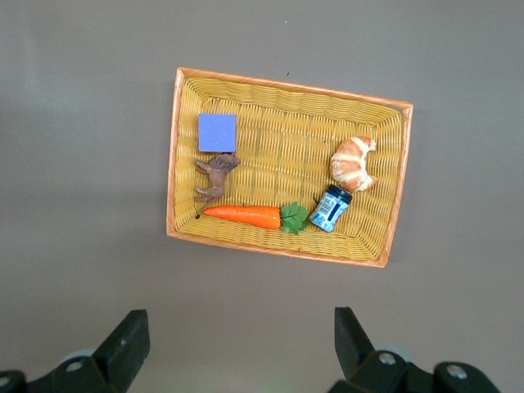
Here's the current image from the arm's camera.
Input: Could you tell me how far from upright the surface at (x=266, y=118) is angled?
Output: around 87 deg
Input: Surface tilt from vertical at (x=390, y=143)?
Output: around 33 deg
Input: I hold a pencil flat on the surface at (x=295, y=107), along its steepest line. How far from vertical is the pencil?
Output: around 25 deg
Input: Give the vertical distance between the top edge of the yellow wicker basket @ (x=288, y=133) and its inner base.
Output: around 6.7cm
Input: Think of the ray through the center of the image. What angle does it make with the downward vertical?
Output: around 8 deg
